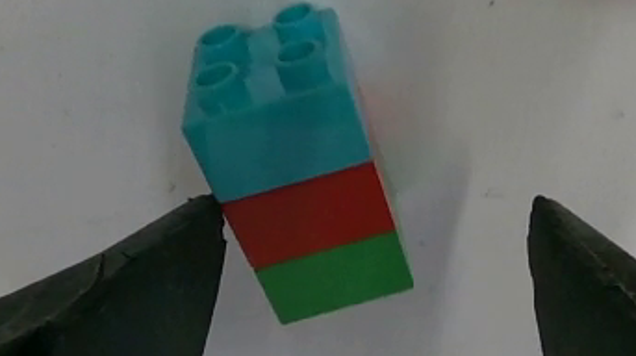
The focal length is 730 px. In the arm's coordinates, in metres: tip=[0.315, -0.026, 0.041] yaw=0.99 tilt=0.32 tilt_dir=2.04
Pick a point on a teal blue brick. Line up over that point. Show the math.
Teal blue brick: at (275, 117)
Going straight down, the gripper lands at: (372, 212)
Offset right in the picture ≈ -0.017 m
Offset up in the picture ≈ 0.026 m
Picture right, in the arm's axes = (cos(yaw), sin(yaw)) = (cos(0.99), sin(0.99)) = (0.549, 0.836)
Picture up, in the arm's axes = (-sin(yaw), cos(yaw)) = (-0.836, 0.549)
Move = offset right × picture right + offset up × picture up = -0.017 × (0.549, 0.836) + 0.026 × (-0.836, 0.549) = (-0.031, 0.000) m
New position = tip + move = (0.315, -0.026) + (-0.031, 0.000) = (0.284, -0.026) m
Length of the move = √((-0.031)² + 0.000²) = 0.031 m
Lined up before the move (within 0.02 m)? 0.031 ≥ 0.02, so no
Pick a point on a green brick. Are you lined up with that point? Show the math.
Green brick: at (336, 279)
Going straight down, the gripper lands at: (372, 212)
Offset right in the picture ≈ -0.009 m
Offset up in the picture ≈ -0.018 m
Picture right, in the arm's axes = (cos(yaw), sin(yaw)) = (cos(0.99), sin(0.99)) = (0.549, 0.836)
Picture up, in the arm's axes = (-sin(yaw), cos(yaw)) = (-0.836, 0.549)
Move = offset right × picture right + offset up × picture up = -0.009 × (0.549, 0.836) + (-0.018) × (-0.836, 0.549) = (0.010, -0.017) m
New position = tip + move = (0.315, -0.026) + (0.010, -0.017) = (0.325, -0.043) m
Length of the move = √(0.010² + (-0.017)²) = 0.01972 m
Lined up (within 0.02 m)? 0.01972 < 0.02, so yes
